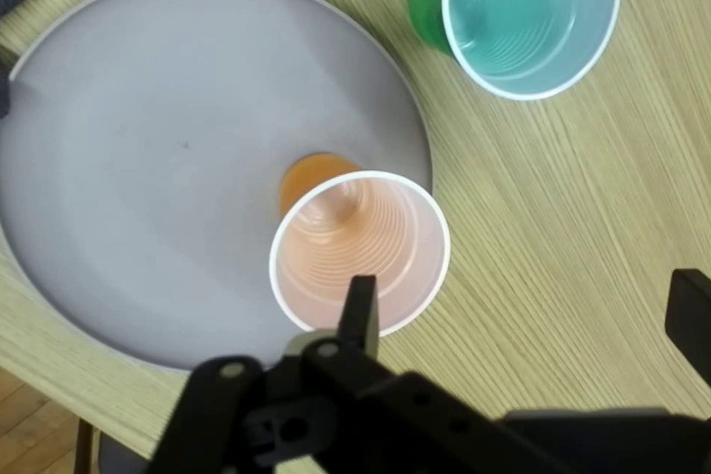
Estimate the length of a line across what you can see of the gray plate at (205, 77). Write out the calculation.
Physical size ≈ 25.8 cm
Edges: (57, 311), (330, 6)
Apparent size = √((330 − 57)² + (311 − 6)²) = 409 px
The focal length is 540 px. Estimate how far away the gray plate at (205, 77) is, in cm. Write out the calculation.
Distance = focal length × physical size / apparent size = 540 × 25.8 / 409 = 34.1 cm
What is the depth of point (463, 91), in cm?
37.8
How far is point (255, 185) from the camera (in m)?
0.36
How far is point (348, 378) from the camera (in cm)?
10.5
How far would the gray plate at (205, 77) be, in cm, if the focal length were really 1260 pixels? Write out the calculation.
Distance = focal length × physical size / apparent size = 1260 × 25.8 / 409 = 79.5 cm
